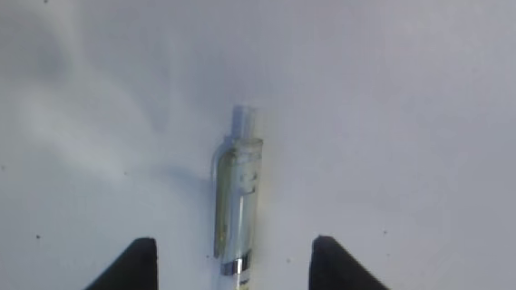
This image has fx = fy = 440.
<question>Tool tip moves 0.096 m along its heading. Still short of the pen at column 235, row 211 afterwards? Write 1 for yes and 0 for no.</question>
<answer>0</answer>
